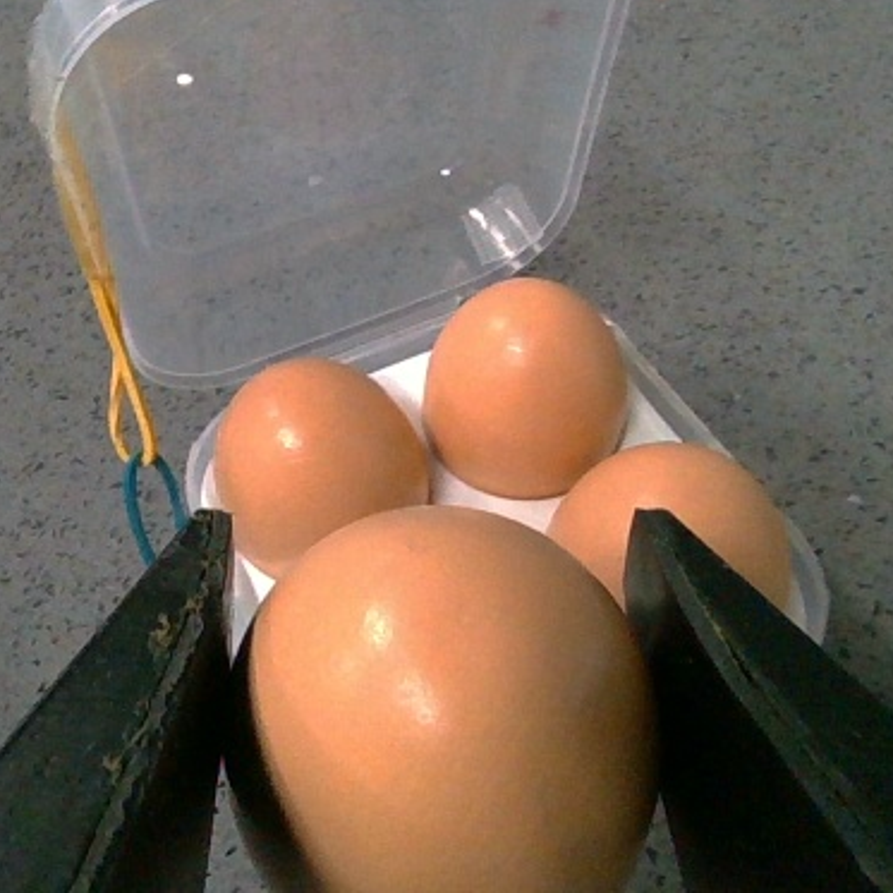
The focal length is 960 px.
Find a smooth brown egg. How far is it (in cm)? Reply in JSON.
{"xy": [317, 451], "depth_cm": 16.5}
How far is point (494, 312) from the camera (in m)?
0.185
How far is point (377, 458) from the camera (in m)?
0.170
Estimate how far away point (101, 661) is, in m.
0.074
